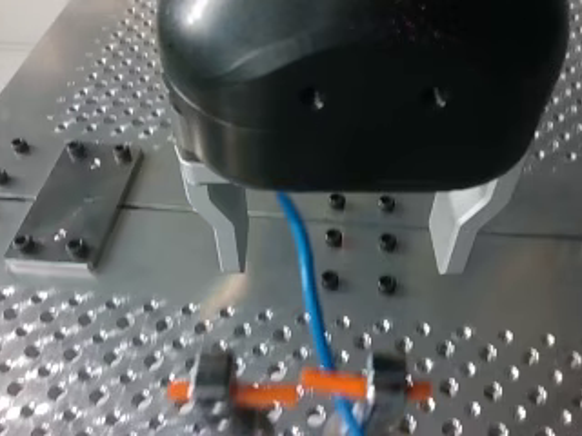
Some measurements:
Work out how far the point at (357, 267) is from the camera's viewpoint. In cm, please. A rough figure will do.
30 centimeters

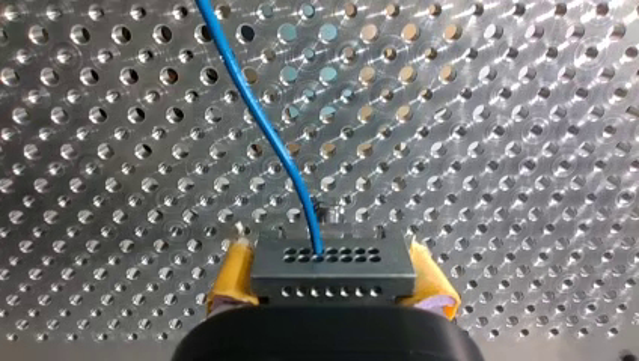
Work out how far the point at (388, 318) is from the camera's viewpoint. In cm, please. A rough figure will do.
8 centimeters

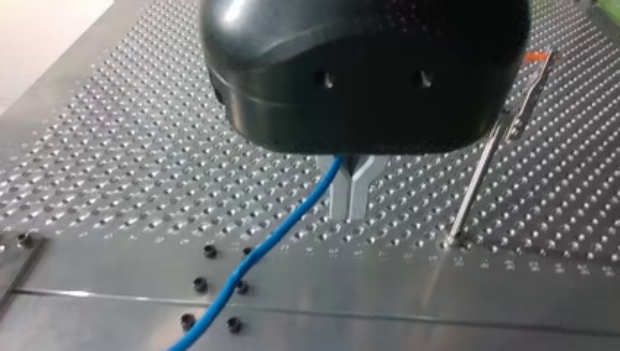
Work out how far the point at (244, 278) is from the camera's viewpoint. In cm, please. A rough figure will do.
33 centimeters

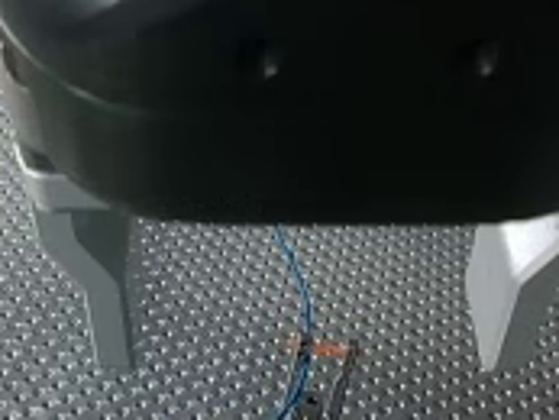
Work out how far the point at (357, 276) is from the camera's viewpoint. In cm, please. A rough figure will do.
84 centimeters

